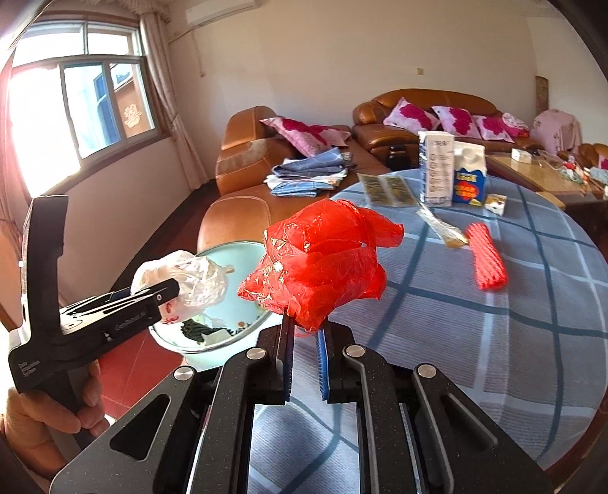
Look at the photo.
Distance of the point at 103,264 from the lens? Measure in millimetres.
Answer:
1204 millimetres.
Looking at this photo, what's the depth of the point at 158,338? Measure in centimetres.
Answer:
About 24.2 centimetres from the camera.
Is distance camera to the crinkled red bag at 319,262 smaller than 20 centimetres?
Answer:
Yep.
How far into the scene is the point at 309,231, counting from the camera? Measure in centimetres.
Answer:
10.5 centimetres.
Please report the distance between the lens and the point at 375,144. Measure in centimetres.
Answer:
I'd say 166.8 centimetres.
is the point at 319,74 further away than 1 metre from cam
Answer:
Yep.
